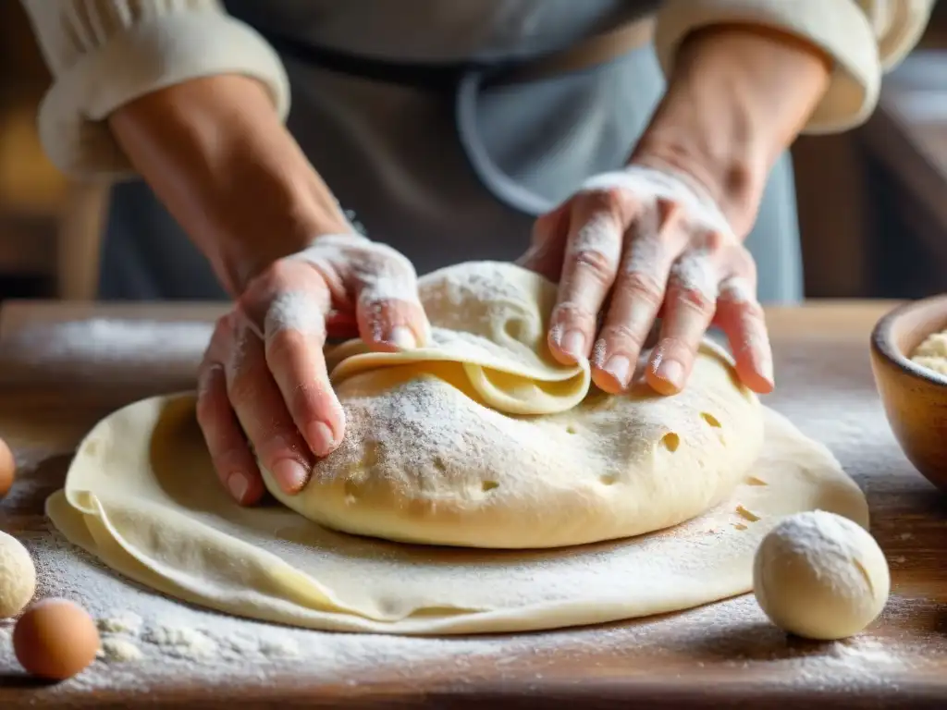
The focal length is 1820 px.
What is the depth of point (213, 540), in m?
0.937
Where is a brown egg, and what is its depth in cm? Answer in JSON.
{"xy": [55, 639], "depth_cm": 83.6}
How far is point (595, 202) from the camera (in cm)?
111.4
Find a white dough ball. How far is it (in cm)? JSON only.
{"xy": [820, 576], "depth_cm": 85.7}
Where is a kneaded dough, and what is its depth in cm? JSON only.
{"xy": [393, 576], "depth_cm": 92.1}
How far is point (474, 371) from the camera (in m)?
0.990
